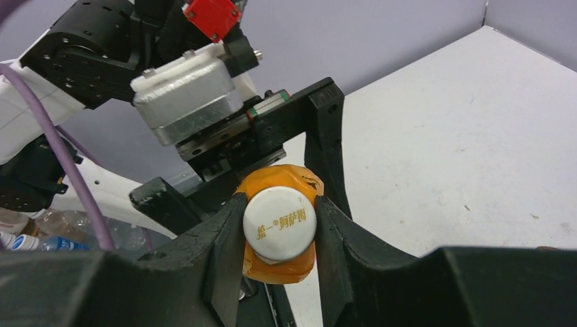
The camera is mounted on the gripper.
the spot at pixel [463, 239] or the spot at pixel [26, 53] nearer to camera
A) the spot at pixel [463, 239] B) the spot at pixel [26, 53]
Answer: B
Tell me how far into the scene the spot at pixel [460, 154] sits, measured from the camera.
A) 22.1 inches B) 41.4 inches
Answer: A
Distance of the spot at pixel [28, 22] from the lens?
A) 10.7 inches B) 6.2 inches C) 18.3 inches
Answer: C
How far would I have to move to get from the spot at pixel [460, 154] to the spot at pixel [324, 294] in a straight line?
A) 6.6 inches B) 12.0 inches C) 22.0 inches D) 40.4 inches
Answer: C
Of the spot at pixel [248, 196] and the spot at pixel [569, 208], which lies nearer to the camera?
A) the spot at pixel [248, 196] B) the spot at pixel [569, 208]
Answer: A
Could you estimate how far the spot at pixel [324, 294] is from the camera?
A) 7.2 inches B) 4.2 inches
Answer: B
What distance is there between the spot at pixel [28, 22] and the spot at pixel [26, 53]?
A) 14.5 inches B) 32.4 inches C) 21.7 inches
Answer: A
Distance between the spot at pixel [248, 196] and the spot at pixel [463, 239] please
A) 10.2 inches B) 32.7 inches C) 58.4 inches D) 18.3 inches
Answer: D
